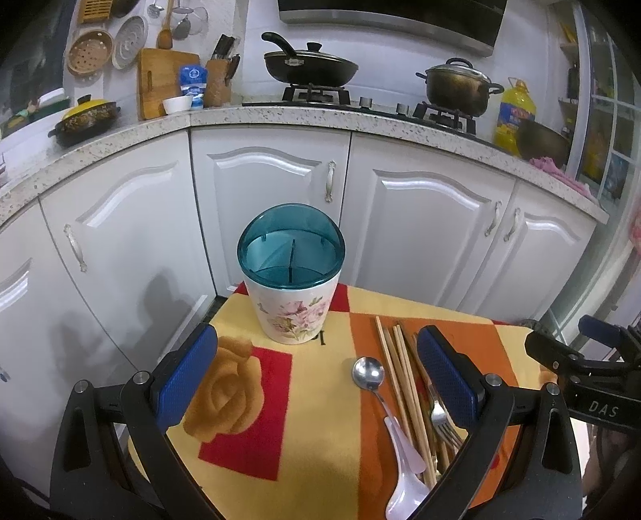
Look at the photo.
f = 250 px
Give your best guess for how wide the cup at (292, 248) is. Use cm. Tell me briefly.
Maybe 10.8cm.
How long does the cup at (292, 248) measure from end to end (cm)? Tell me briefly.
Best guess, 17.2cm.
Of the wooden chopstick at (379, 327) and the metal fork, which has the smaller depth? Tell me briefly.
Closer: the metal fork
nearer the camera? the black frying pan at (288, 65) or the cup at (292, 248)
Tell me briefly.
The cup, by the look of it.
